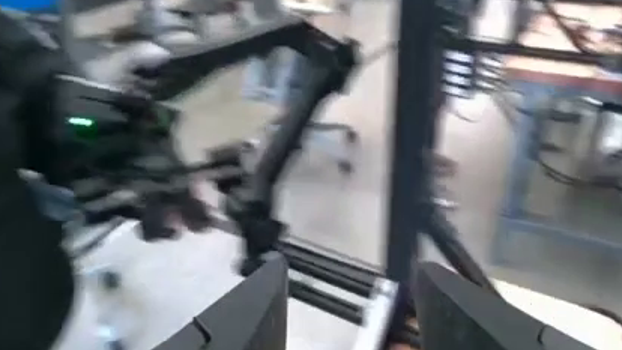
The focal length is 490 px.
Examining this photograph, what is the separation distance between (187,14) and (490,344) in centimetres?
429.2

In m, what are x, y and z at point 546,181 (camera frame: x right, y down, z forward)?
(1.018, 0.027, 2.106)

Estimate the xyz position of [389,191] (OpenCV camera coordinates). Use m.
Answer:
(0.091, 0.019, 0.564)

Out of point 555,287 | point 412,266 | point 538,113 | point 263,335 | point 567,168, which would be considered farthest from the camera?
point 567,168

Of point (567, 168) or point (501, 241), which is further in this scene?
point (567, 168)

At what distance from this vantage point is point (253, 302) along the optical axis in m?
0.081

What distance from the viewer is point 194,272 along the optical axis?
6.754 feet

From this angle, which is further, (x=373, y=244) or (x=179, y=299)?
(x=373, y=244)

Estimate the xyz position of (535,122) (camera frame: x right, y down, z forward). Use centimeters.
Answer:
(77.6, -18.1, 168.9)

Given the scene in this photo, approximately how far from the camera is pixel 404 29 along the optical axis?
47.4 cm

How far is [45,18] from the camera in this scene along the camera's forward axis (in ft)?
8.703

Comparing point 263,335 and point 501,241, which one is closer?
point 263,335

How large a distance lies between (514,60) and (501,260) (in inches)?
31.49

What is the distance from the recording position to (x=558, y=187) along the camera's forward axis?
6.779 feet

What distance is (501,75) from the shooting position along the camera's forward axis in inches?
67.98

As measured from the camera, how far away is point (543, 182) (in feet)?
6.873

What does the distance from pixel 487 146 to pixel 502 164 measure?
21.0cm

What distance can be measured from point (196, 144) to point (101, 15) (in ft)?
4.339

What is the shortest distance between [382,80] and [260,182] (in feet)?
10.973

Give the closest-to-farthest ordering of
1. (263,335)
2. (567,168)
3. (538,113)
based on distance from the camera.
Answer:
1. (263,335)
2. (538,113)
3. (567,168)

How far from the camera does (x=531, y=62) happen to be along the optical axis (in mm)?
1687

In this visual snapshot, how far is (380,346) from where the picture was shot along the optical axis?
641mm

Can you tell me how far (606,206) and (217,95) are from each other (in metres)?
2.770
